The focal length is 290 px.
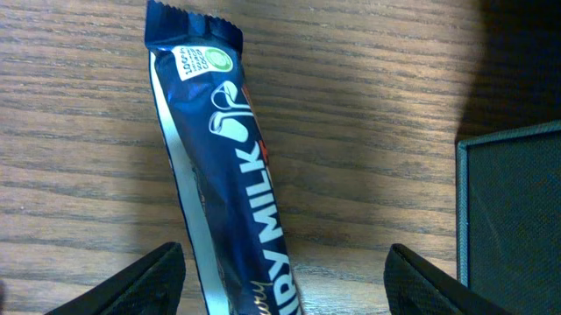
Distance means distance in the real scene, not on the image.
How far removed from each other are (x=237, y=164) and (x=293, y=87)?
0.160 ft

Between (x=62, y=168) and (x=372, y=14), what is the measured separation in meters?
0.143

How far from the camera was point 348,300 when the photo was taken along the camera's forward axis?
0.117m

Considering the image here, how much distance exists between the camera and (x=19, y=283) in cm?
10.3

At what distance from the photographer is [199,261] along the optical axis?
100mm

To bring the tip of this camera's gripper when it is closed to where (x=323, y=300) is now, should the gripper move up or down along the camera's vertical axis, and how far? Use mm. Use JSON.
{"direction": "down", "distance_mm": 25}

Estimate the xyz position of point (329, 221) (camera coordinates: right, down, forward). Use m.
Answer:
(0.019, 0.026, 0.118)

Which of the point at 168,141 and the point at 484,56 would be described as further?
the point at 484,56

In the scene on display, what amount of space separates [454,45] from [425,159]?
0.055 m

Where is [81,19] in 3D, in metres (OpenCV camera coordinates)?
(-0.080, -0.055, 0.112)

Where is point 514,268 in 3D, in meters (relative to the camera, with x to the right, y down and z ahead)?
(0.078, 0.037, 0.096)

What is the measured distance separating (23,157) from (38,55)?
0.040 metres

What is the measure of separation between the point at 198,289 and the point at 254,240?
4.3cm

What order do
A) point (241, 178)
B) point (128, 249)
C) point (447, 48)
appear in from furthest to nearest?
1. point (447, 48)
2. point (128, 249)
3. point (241, 178)

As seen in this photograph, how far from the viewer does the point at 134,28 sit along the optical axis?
11.4 cm

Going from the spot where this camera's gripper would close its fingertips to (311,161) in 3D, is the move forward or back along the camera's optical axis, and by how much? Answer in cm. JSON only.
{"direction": "forward", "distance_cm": 2.4}

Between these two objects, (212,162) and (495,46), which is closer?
(212,162)

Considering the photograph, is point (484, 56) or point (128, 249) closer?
point (128, 249)

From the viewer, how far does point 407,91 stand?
126 mm

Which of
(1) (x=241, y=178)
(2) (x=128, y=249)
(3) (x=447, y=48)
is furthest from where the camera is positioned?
(3) (x=447, y=48)

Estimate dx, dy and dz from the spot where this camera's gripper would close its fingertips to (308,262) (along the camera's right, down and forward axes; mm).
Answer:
(12, 9, 21)

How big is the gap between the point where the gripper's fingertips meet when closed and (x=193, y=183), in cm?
3.9

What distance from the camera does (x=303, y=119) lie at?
0.120 meters

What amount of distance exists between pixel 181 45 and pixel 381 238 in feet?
0.347

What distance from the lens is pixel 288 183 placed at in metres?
0.117

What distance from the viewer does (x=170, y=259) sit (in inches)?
3.41

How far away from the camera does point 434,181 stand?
0.124 metres
